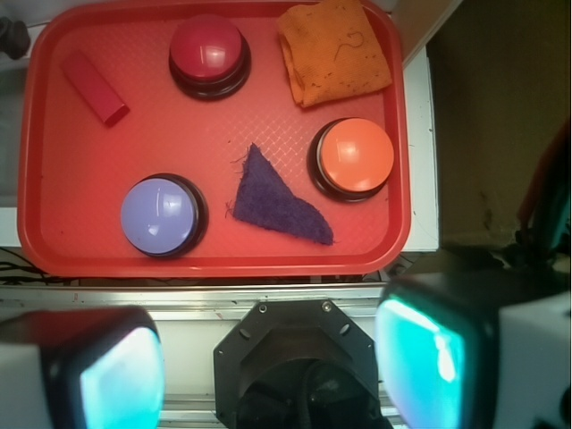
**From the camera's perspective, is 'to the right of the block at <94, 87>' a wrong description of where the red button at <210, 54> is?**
no

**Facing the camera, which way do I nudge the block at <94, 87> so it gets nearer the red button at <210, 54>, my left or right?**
left

